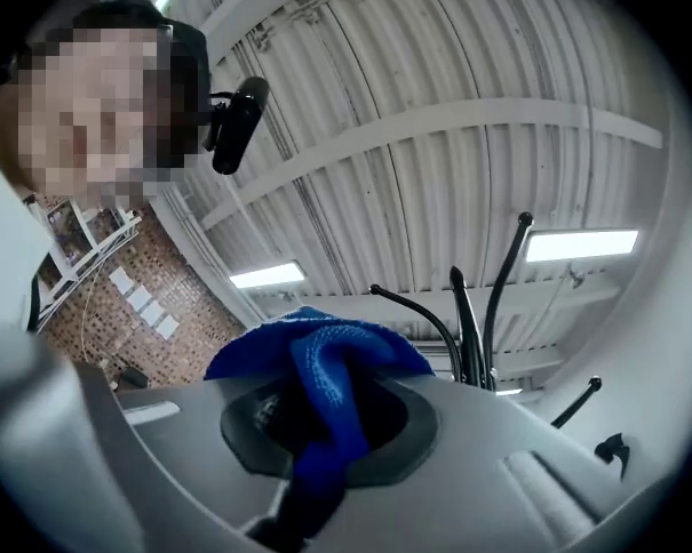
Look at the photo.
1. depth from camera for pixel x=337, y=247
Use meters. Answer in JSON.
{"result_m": 2.02}
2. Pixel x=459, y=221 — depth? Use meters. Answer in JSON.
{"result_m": 1.41}
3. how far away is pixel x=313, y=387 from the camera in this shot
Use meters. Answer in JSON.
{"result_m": 0.07}
